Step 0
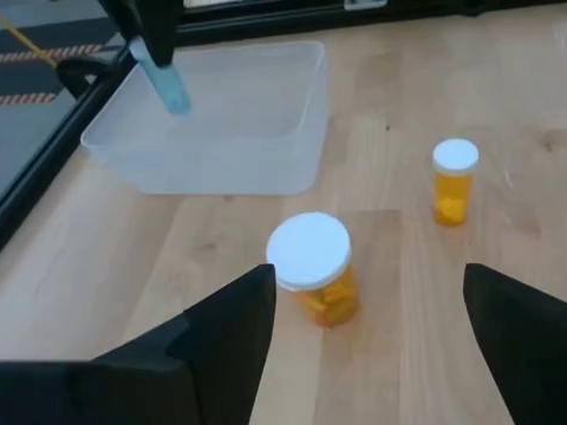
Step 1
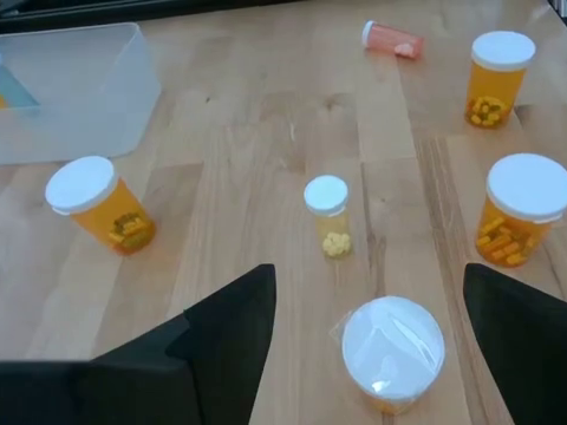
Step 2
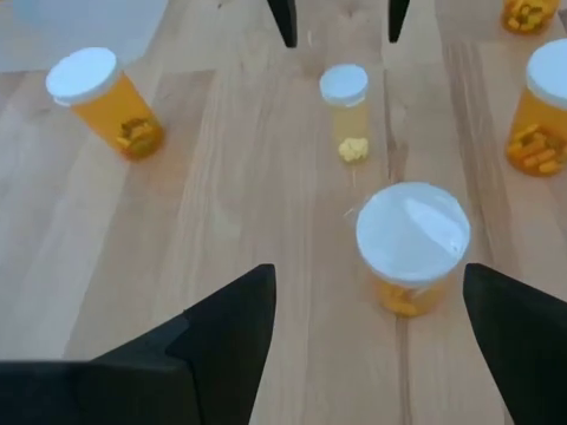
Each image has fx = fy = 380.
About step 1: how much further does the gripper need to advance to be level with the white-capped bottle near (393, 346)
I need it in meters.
0.041 m
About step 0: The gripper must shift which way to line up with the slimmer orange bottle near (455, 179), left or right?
Right
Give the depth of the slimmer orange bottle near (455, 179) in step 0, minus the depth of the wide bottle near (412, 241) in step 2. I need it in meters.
0.081 m
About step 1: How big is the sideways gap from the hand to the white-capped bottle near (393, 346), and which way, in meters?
Right 0.014 m
